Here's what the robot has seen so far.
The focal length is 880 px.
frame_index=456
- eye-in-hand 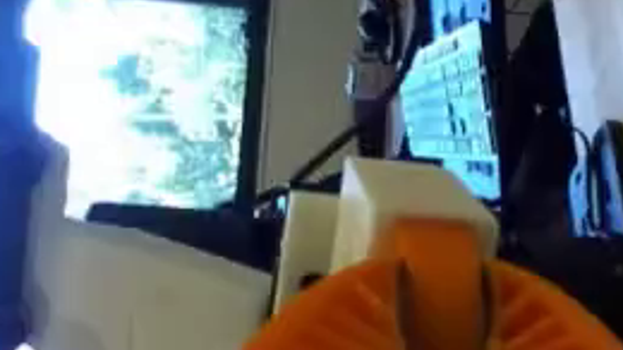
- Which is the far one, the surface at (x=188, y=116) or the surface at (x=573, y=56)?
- the surface at (x=188, y=116)
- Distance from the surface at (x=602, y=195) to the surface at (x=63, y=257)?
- approximately 30.0 centimeters
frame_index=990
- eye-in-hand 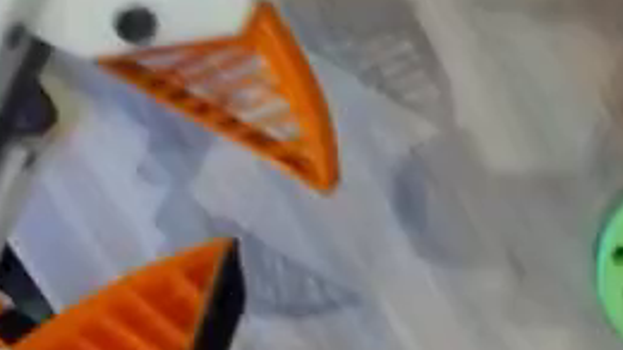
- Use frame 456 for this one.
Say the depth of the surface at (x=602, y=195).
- approximately 48.6 centimeters
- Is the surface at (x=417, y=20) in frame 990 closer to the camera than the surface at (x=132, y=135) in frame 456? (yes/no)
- yes
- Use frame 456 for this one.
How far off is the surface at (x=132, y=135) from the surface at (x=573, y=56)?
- approximately 235.6 centimeters
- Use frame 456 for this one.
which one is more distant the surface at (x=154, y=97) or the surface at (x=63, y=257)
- the surface at (x=154, y=97)
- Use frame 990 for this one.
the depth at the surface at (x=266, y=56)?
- approximately 25.4 centimeters
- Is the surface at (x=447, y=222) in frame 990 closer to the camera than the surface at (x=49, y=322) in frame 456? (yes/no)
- no
